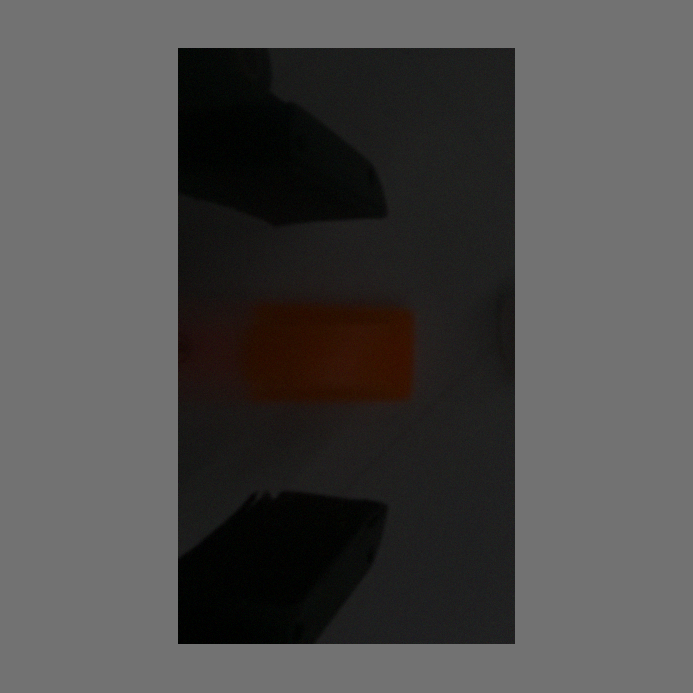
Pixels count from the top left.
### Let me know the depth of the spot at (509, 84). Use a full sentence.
Seen from the camera, the spot at (509, 84) lies at a depth of 14.2 cm.

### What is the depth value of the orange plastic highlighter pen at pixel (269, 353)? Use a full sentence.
In this image, the depth of the orange plastic highlighter pen at pixel (269, 353) is roughly 12.5 cm.

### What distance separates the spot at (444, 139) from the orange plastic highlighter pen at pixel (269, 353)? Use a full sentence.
As the crow flies, the spot at (444, 139) to the orange plastic highlighter pen at pixel (269, 353) is 7.7 cm.

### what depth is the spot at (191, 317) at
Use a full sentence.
The range from the camera to the spot at (191, 317) is 12.5 cm.

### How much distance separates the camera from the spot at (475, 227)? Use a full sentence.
Relative to the camera, the spot at (475, 227) sits at a depth of 14.3 cm.

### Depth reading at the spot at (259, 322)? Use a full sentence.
The spot at (259, 322) has a depth from the camera of 12.5 cm.

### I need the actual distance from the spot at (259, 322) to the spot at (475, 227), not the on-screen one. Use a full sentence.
In the real scene, the spot at (259, 322) and the spot at (475, 227) are separated by 6.6 cm, point to point.

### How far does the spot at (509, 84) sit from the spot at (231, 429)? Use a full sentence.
The spot at (509, 84) lies at a distance from the spot at (231, 429) of about 12.4 cm.

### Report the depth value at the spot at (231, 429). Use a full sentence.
The spot at (231, 429) appears at a camera distance of 14.0 cm.

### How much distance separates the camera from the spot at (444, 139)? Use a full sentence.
Along the camera's viewing axis, the spot at (444, 139) is 14.1 cm out.

